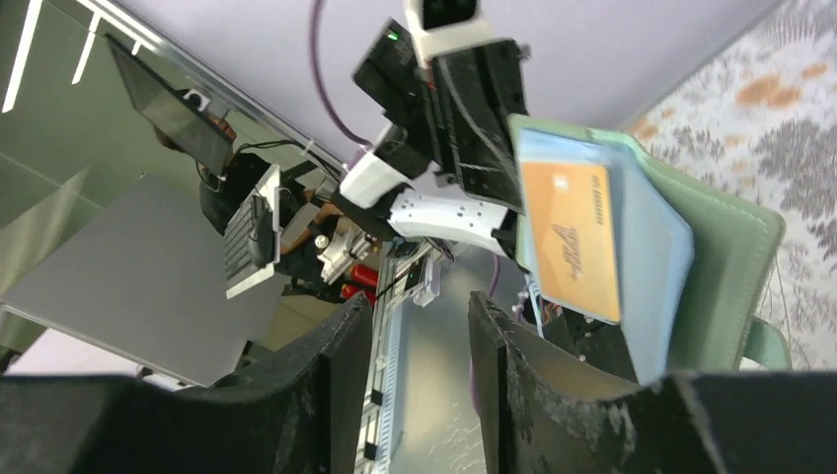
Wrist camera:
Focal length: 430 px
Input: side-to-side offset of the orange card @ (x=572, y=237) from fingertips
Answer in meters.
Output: Approximately 0.079 meters right.
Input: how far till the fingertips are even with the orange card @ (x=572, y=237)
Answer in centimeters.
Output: Around 6.2 centimeters forward.
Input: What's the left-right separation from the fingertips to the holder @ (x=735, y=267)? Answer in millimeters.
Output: From here, 99 millimeters right.
